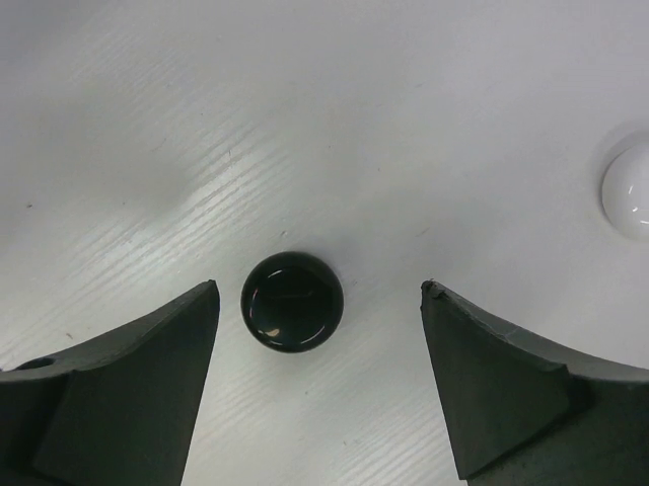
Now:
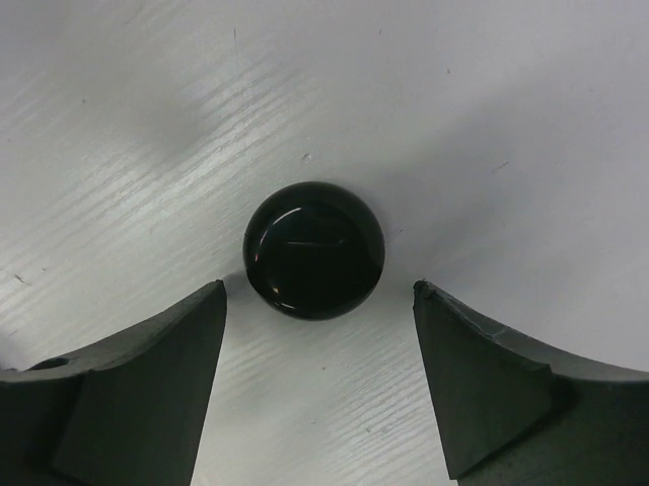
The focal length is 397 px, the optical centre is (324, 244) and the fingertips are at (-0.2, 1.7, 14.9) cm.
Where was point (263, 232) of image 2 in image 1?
[254, 289]
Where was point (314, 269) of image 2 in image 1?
[293, 314]
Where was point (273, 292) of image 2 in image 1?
[263, 334]
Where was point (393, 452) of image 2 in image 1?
[366, 460]
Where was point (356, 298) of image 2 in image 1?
[325, 333]
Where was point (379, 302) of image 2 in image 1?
[344, 337]
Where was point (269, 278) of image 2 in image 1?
[260, 324]
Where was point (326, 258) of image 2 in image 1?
[301, 306]
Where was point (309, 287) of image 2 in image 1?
[290, 327]
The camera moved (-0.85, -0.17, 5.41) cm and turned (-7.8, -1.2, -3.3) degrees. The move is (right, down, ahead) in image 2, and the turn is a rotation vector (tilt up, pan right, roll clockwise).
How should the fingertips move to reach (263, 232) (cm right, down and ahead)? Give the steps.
Match in image 1: (254, 289)
Lens distortion: small
Corrected for the turn = (254, 289) rotated by (7.8, 1.2, 3.3) degrees = (262, 231)
Disparity in x = 262 - 263 = -1 px, too small to triangulate
Estimated depth ~ 13.3 cm
Right of the camera = (x - centre x) * depth / focal length = (263 - 324) * 13.3 / 397 = -2.0 cm
Down from the camera = (y - centre y) * depth / focal length = (232 - 244) * 13.3 / 397 = -0.4 cm
From the fingertips = (right, down, depth) - fingertips = (-2.0, -0.4, 13.3) - (-0.2, 1.7, 14.9) = (-1.8, -2.1, -1.6) cm
Between the fingers? no
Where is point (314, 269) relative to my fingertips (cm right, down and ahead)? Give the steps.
Match in image 1: (293, 314)
Lens distortion: small
Corrected for the turn = (293, 314) rotated by (7.8, 1.2, 3.3) degrees = (299, 258)
Disparity in x = 299 - 314 = -15 px
Pixels from centre = 299 - 324 = -25 px
Depth = (focal length * move right - pixels from centre * move ahead) / disparity = (397 * (-0.85) - (-25) * 5.41) / (-15) = (-337.45 - (-135.25)) / (-15) = -202.2 / (-15) = 13.5 cm
Right of the camera = (x - centre x) * depth / focal length = (314 - 324) * 13.5 / 397 = -0.3 cm
Down from the camera = (y - centre y) * depth / focal length = (269 - 244) * 13.5 / 397 = 0.9 cm
From the fingertips = (right, down, depth) - fingertips = (-0.3, 0.9, 13.5) - (-0.2, 1.7, 14.9) = (-0.1, -0.8, -1.4) cm
Between the fingers? maybe
